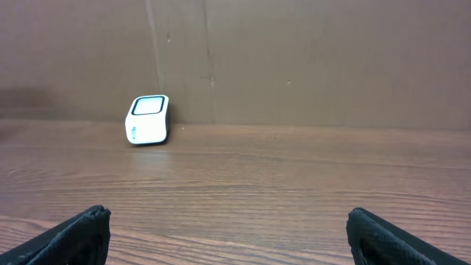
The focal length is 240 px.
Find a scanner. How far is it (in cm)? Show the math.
Position in the image: (148, 120)
Endpoints: (125, 120), (168, 119)
Apparent size = √((168 − 125)² + (120 − 119)²) = 43 px
Real size ≈ 9.6 cm
Depth = focal length × real size / apparent size = 240 × 9.6 / 43 = 53.6 cm
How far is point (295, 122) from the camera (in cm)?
62.1
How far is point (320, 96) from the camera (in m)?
0.581
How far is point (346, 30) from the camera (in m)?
0.512
